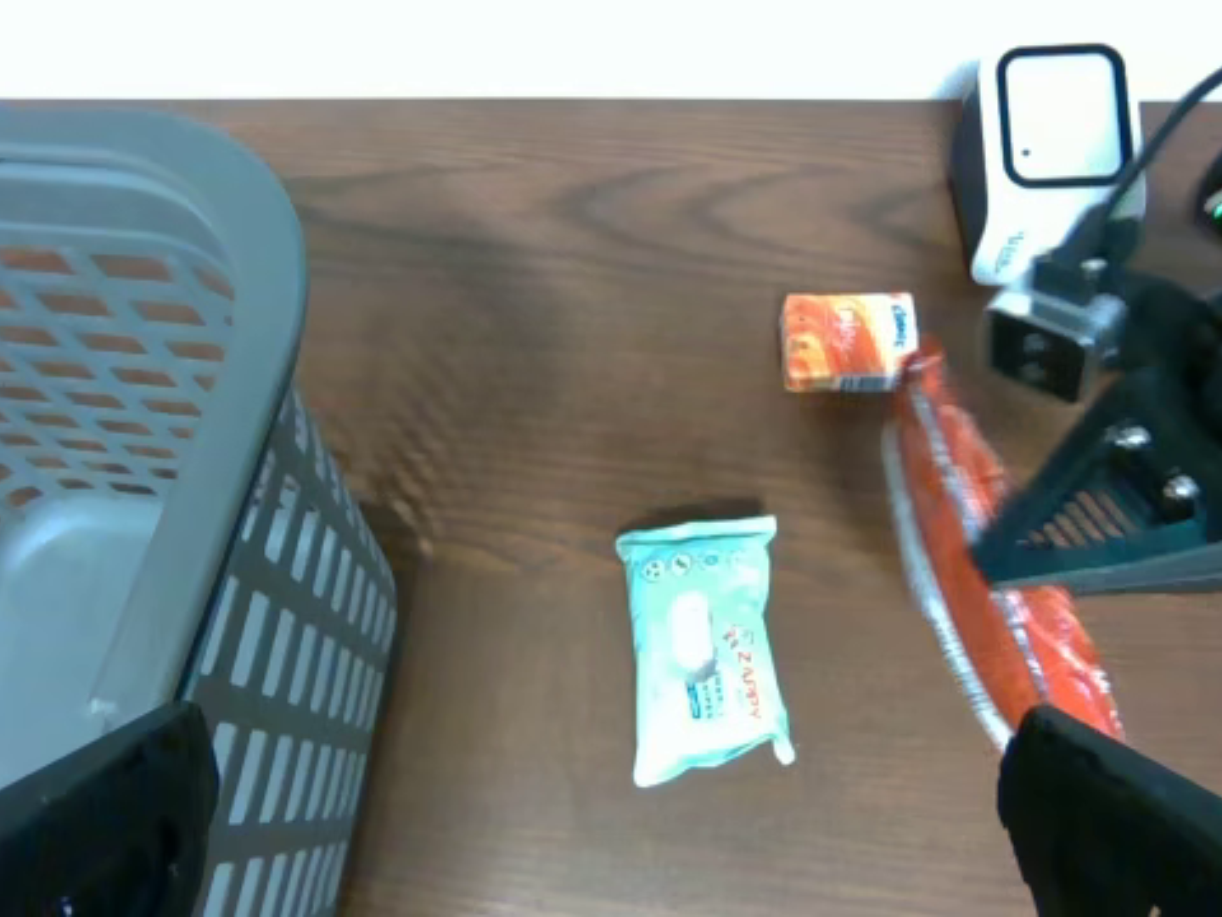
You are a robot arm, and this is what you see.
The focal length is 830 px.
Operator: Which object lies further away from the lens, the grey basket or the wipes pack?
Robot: The grey basket is the more distant one.
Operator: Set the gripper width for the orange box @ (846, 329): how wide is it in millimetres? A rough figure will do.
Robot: Roughly 76mm.
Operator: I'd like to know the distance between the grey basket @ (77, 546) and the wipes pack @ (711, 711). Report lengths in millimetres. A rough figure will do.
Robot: 359mm
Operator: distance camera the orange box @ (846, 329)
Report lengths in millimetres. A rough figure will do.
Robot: About 476mm from the camera.
